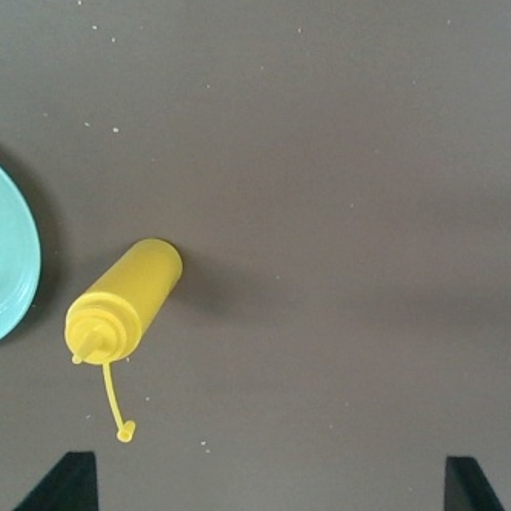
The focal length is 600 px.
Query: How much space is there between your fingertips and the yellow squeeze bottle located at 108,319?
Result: My estimate: 0.232 m.
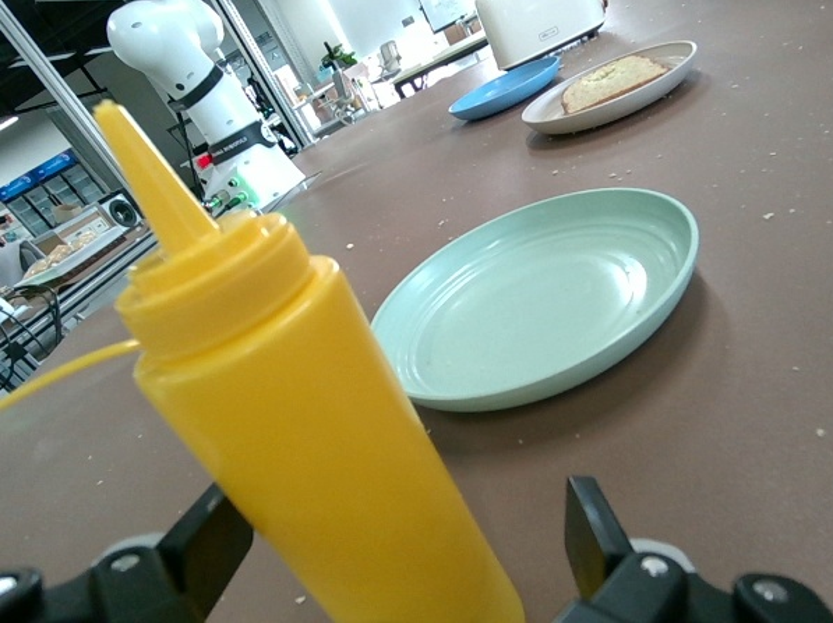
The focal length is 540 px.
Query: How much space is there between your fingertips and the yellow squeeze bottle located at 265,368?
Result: My estimate: 0.088 m.
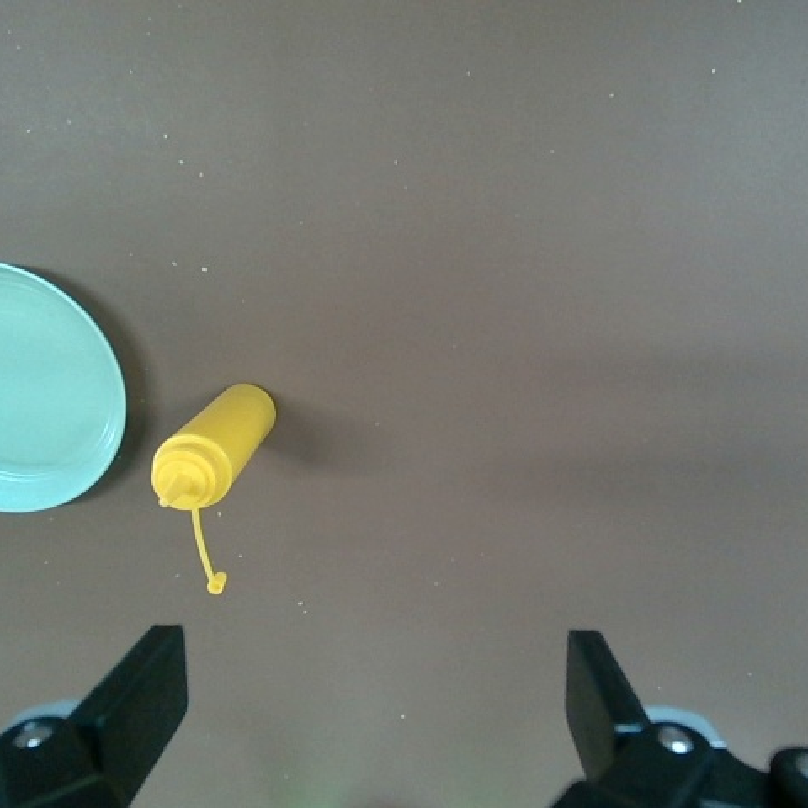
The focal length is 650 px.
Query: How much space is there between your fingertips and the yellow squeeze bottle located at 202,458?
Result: My estimate: 0.249 m.
